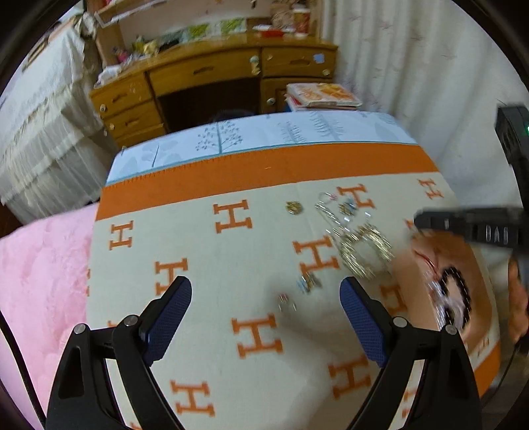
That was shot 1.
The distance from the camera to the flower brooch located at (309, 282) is 8.4 in.
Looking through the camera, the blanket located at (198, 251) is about 9.3 in away.
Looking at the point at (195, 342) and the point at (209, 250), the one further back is the point at (209, 250).
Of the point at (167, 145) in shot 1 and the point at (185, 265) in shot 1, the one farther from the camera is the point at (167, 145) in shot 1.
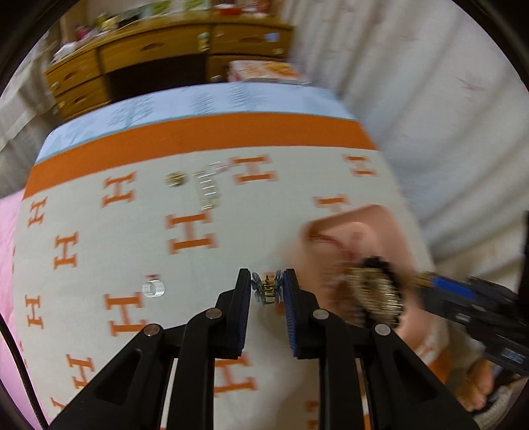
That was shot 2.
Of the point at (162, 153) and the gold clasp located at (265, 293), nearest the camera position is the gold clasp located at (265, 293).
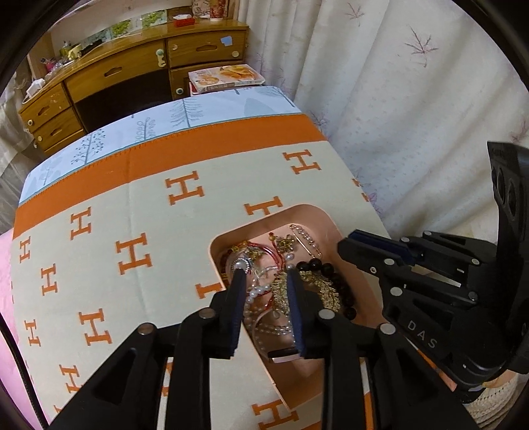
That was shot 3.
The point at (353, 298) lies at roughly 8.1 in from the camera.
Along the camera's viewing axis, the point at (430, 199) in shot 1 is 10.3 in out.
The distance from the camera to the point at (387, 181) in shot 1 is 10.9 in.
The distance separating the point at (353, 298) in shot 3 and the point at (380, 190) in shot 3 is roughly 12.1 in.
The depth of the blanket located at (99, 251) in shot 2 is 6.7 in.
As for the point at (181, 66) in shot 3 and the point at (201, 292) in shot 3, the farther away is the point at (181, 66) in shot 3.
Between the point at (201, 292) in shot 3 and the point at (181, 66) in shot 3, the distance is 35.7 in.
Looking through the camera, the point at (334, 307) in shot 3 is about 7.1 in away.
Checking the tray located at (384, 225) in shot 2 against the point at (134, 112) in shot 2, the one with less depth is the tray located at (384, 225) in shot 2.
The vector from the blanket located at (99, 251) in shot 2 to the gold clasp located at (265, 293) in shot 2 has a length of 7.4 in.
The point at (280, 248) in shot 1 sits 9.2 in from the camera.
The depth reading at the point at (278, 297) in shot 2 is 4.9 in.
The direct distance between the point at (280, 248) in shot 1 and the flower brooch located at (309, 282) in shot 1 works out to 2.0 in.
